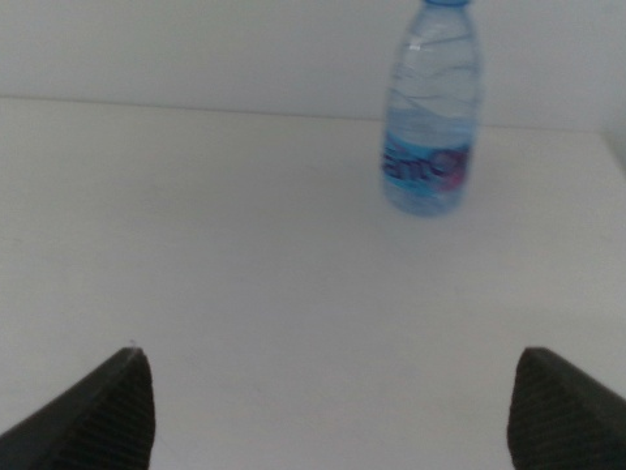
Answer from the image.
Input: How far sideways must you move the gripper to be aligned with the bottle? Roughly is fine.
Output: 80 millimetres to the right
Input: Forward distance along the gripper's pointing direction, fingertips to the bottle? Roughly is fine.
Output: ~293 millimetres
